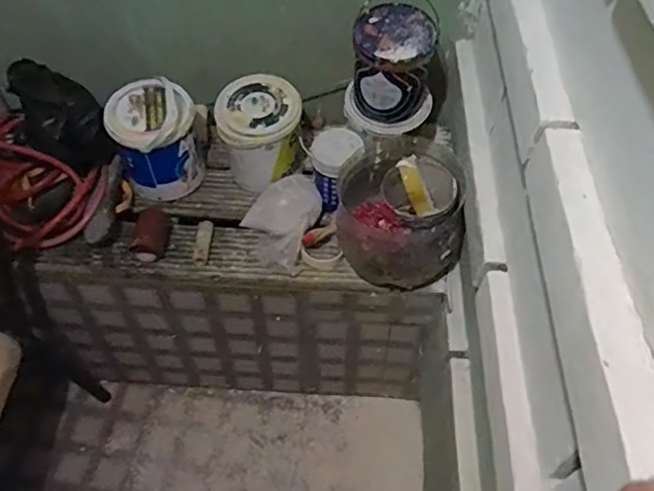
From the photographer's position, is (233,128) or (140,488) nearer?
(233,128)

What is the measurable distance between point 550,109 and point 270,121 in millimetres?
601

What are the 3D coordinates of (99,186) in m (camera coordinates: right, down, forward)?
(-0.469, -0.122, 1.216)

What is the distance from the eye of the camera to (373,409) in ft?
4.934

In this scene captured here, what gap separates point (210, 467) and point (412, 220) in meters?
0.820

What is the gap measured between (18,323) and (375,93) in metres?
0.901

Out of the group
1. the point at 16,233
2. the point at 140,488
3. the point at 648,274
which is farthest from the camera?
the point at 140,488

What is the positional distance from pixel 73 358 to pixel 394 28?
3.473 feet

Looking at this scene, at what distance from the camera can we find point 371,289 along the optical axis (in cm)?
116.6

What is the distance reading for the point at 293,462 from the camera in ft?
4.709

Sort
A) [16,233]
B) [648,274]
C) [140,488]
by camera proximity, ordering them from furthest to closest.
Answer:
[140,488] > [16,233] > [648,274]

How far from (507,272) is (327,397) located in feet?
2.598

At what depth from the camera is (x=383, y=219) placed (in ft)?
3.564

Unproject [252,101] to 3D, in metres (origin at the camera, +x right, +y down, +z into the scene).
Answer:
(-0.149, -0.288, 1.177)

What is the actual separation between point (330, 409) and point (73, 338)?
25.68 inches

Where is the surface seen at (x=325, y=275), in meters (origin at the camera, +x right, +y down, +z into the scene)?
(-0.003, 0.061, 1.185)

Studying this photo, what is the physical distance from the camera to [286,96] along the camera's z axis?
115.4 centimetres

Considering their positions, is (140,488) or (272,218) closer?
(272,218)

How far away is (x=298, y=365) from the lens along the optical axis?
1.399 metres

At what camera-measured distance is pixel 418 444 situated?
4.632ft

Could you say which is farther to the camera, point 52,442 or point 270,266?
point 52,442

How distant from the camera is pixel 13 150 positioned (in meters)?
1.180

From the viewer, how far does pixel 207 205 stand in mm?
1296
